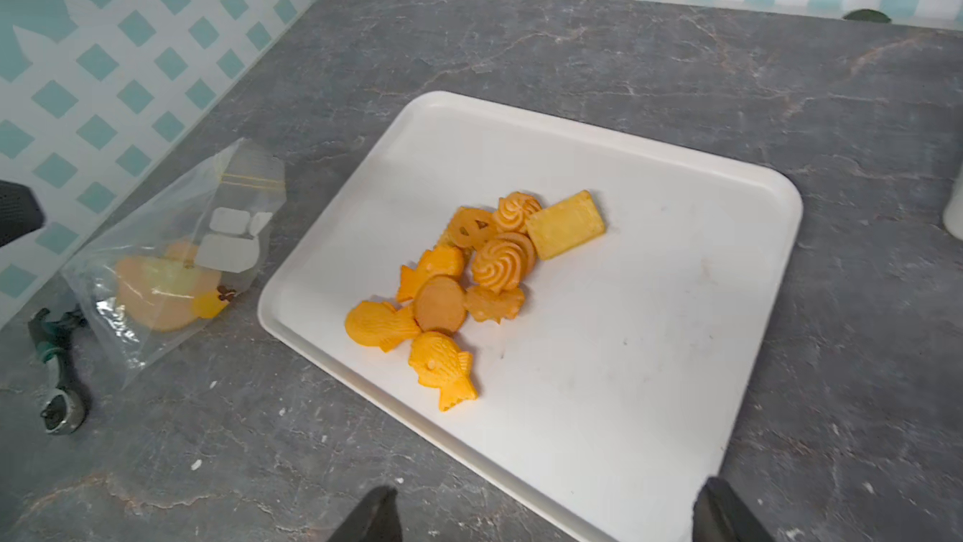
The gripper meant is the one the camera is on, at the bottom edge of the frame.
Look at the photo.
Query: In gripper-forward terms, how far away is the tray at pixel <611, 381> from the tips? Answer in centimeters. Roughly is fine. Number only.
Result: 19
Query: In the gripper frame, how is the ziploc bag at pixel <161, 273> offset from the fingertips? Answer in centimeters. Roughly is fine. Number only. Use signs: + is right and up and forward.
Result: (-31, -10, 27)
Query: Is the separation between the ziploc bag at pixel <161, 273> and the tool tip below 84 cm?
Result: Yes
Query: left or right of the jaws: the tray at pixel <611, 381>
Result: right
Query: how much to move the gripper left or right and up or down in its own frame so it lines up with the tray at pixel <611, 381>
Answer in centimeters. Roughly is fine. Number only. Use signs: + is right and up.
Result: (5, -13)
